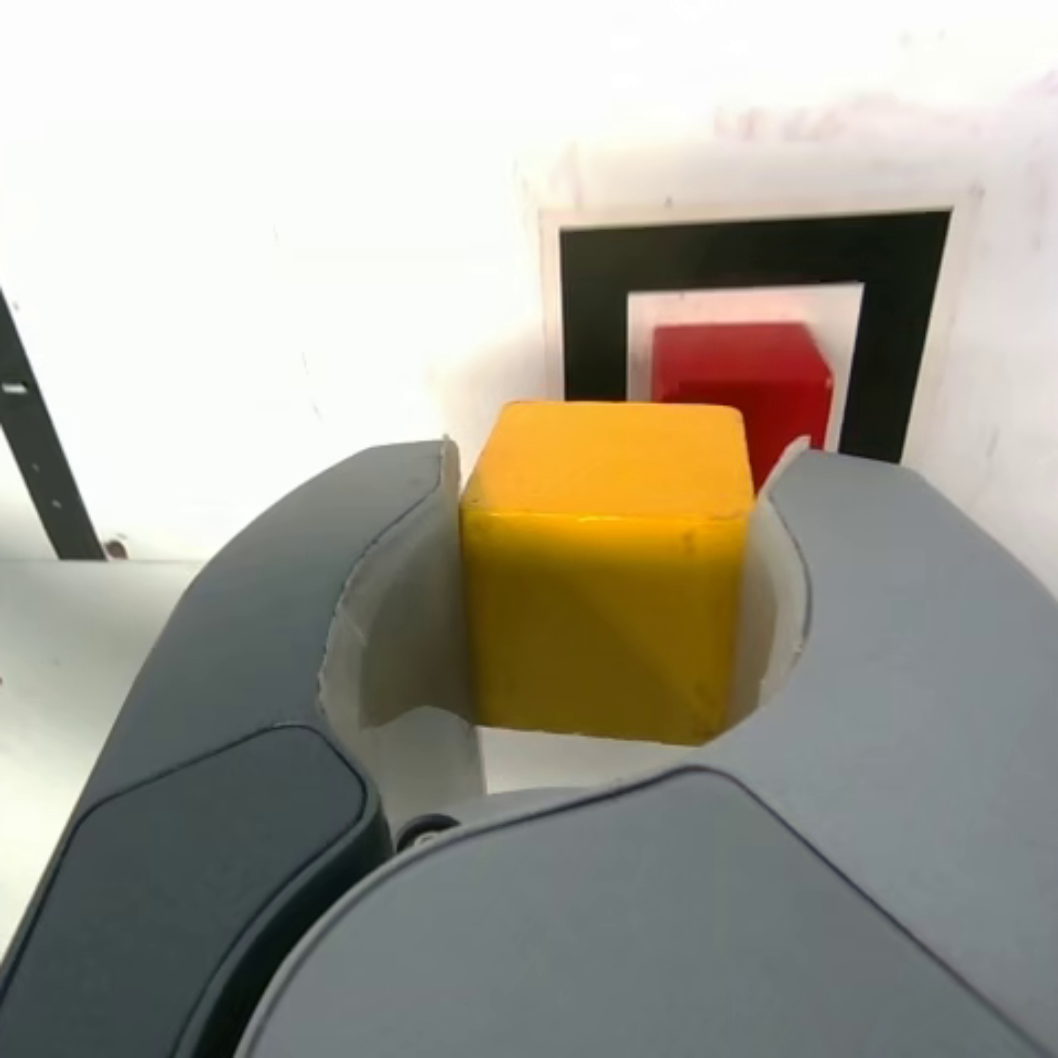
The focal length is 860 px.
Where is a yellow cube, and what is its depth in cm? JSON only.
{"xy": [607, 512], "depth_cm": 11.3}
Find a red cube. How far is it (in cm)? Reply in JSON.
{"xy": [759, 369], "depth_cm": 20.9}
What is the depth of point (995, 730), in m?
0.064
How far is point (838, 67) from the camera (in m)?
0.199
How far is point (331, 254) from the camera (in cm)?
24.1
